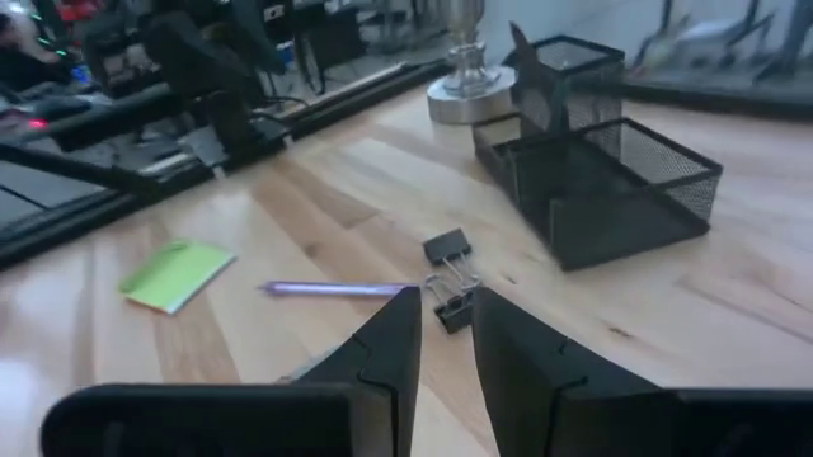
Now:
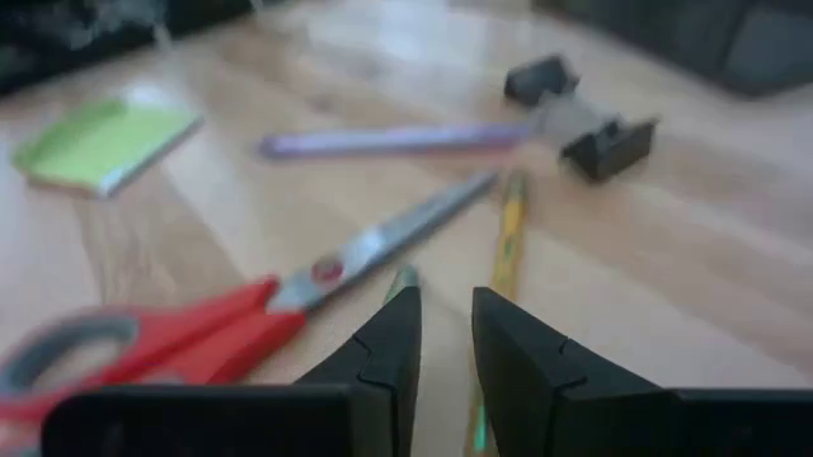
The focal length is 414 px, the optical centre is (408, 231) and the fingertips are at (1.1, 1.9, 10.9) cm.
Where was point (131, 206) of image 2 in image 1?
[186, 322]
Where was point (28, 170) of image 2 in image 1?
[126, 294]
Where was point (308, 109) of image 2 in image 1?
[302, 255]
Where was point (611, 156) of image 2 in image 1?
[453, 321]
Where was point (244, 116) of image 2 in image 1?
[262, 256]
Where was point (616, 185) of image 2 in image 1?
[462, 334]
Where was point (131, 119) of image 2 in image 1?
[192, 258]
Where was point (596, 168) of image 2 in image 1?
[446, 325]
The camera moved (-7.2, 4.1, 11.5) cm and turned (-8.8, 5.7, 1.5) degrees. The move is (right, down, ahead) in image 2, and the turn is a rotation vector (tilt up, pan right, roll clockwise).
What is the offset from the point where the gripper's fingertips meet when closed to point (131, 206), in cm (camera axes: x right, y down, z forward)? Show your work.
Match in image 1: (186, 322)
Lens distortion: small
Corrected for the turn = (186, 322) rotated by (8.8, -5.7, -1.5) degrees = (138, 267)
Shift in y = 267 - 206 = 61 px
Pixels from centre = 267 - 231 = 36 px
Depth = (focal length * move down - pixels from centre * move ahead) / shift = (414 * 4.1 - 36 * 11.5) / 61 = (1697.4 - 414) / 61 = 1283.4 / 61 = 21.0 cm
Right of the camera ~ -14.2 cm
Down from the camera ~ -1.3 cm
From the fingertips = (right, down, depth) - fingertips = (-14.2, -1.3, 21.0) - (1.1, 1.9, 10.9) = (-15.3, -3.2, 10.1) cm
Would the fingertips close on that exact spot? no
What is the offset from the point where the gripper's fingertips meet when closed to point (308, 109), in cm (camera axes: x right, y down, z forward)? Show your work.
Match in image 1: (302, 255)
Lens distortion: small
Corrected for the turn = (302, 255) rotated by (8.8, -5.7, -1.5) degrees = (256, 194)
Shift in y = 194 - 109 = 85 px
Pixels from centre = 194 - 231 = -37 px
Depth = (focal length * move down - pixels from centre * move ahead) / shift = (414 * 4.1 - (-37) * 11.5) / 85 = (1697.4 - (-425.5)) / 85 = 2122.9 / 85 = 25.0 cm
Right of the camera = (x - centre x) * depth / focal length = (308 - 408) * 25.0 / 414 = -6.0 cm
Down from the camera = (y - centre y) * depth / focal length = (109 - 231) * 25.0 / 414 = -7.4 cm
From the fingertips = (right, down, depth) - fingertips = (-6.0, -7.4, 25.0) - (1.1, 1.9, 10.9) = (-7.1, -9.3, 14.1) cm
Would the fingertips close on that exact spot? no
